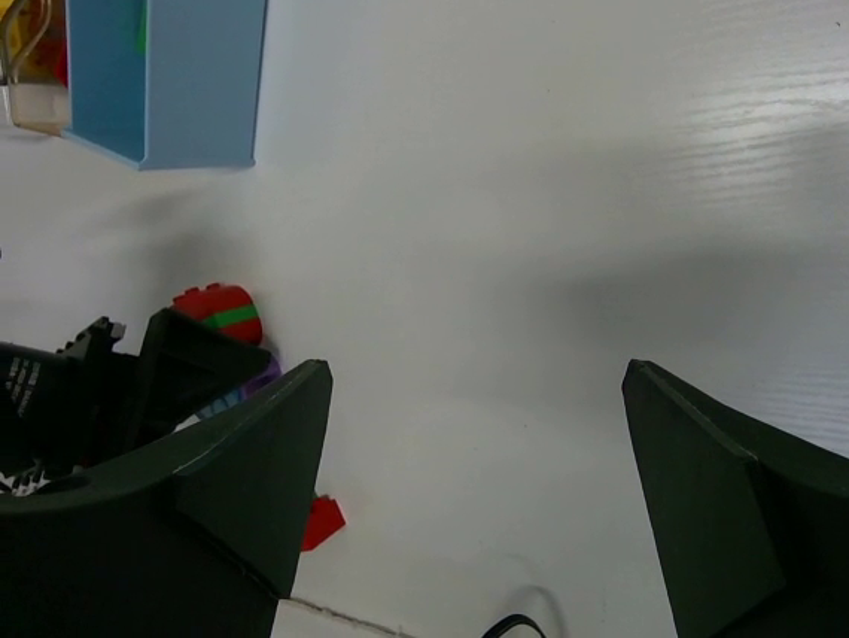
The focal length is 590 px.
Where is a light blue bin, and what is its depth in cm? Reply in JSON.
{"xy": [176, 105], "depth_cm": 30.9}
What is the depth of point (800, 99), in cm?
22.0
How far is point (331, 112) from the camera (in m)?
0.329
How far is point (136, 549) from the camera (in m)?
0.066
